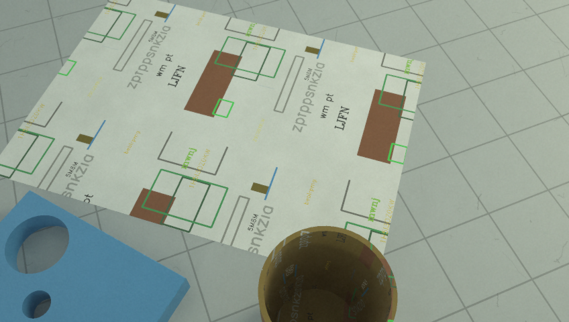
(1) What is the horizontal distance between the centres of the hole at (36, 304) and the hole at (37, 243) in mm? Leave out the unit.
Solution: 41
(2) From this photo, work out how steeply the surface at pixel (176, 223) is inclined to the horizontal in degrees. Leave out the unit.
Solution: 0
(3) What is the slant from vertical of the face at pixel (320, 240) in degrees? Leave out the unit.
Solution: 0
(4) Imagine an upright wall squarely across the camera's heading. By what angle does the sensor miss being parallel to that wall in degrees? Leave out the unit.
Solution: 59
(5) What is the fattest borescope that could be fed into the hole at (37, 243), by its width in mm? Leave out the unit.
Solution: 41
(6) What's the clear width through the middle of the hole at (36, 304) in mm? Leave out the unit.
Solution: 17
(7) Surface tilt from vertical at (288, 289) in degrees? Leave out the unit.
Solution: 6
